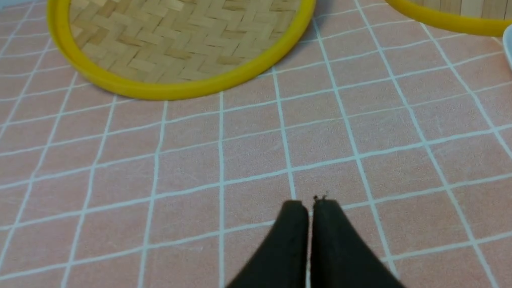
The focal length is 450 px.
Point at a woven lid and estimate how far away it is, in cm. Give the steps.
Position in the image: (185, 4)
Opposite edges: (70, 8), (298, 8)
Apparent size = 298 - 70 = 228 px
True size ≈ 22.5 cm
Depth = focal length · true size / apparent size = 450 · 22.5 / 228 = 44.4 cm
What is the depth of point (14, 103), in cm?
42.0
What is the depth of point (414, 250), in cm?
25.7
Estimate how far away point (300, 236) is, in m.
0.095
